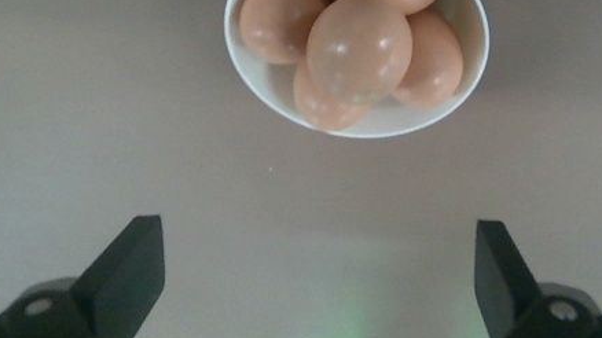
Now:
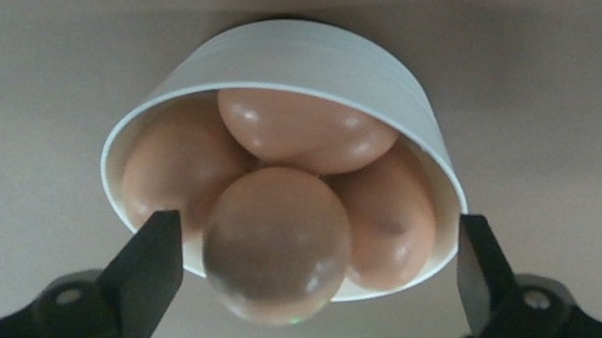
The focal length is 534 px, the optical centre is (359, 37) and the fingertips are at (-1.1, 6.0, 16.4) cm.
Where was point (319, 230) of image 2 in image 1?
[390, 34]
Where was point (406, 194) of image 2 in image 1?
[444, 40]
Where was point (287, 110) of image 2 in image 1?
out of view
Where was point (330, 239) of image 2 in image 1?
[397, 42]
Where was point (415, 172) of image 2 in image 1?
[451, 28]
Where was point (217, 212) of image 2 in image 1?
[318, 23]
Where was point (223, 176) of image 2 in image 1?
[314, 12]
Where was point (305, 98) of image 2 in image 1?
out of view
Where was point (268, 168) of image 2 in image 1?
out of view
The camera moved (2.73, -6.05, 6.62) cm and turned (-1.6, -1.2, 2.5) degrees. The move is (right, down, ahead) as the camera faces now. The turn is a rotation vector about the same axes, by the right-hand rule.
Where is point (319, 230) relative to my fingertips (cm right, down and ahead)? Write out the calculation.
Same point in image 1: (390, 34)
Lens distortion: small
Corrected for the turn = (390, 34) rotated by (1.6, 1.2, -2.5) degrees = (401, 17)
Parallax in y = 17 - 230 = -213 px
Pixels from centre = 17 - 37 = -20 px
Depth = (focal length × move down - pixels from centre × move ahead) / parallax = (534 × (-6.05) - (-20) × 6.62) / (-213) = (-3230.7 - (-132.4)) / (-213) = -3098.3 / (-213) = 14.5 cm
Right of the camera = (x - centre x) × depth / focal length = (319 - 359) × 14.5 / 534 = -1.1 cm
Down from the camera = (y - centre y) × depth / focal length = (230 - 37) × 14.5 / 534 = 5.2 cm
Offset = (right, down, depth) - fingertips = (-1.1, 5.2, 14.5) - (-1.1, 6.0, 16.4) = (0.0, -0.8, -1.9) cm
Between the fingers? yes
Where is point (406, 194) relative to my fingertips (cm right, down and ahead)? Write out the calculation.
Same point in image 1: (444, 40)
Lens distortion: small
Corrected for the turn = (444, 40) rotated by (1.6, 1.2, -2.5) degrees = (455, 21)
Parallax in y = 21 - 194 = -173 px
Pixels from centre = 21 - 37 = -16 px
Depth = (focal length × move down - pixels from centre × move ahead) / parallax = (534 × (-6.05) - (-16) × 6.62) / (-173) = (-3230.7 - (-105.92)) / (-173) = -3124.78 / (-173) = 18.1 cm
Right of the camera = (x - centre x) × depth / focal length = (406 - 359) × 18.1 / 534 = 1.6 cm
Down from the camera = (y - centre y) × depth / focal length = (194 - 37) × 18.1 / 534 = 5.3 cm
Offset = (right, down, depth) - fingertips = (1.6, 5.3, 18.1) - (-1.1, 6.0, 16.4) = (2.7, -0.7, 1.7) cm
Between the fingers? no
